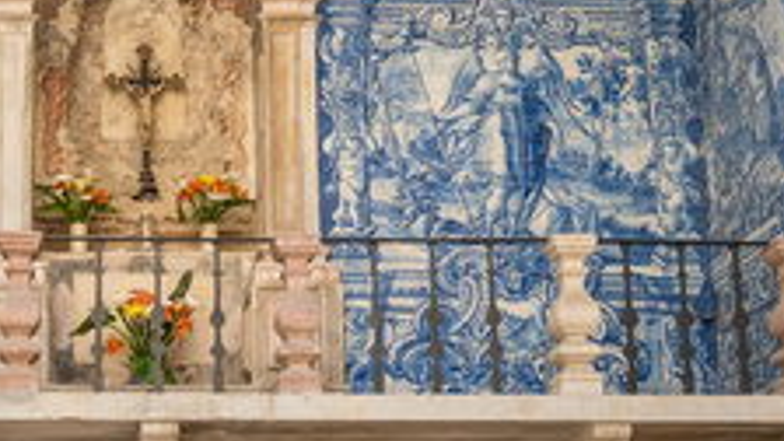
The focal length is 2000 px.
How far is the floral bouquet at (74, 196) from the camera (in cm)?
906.2
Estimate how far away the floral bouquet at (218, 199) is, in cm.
910.2
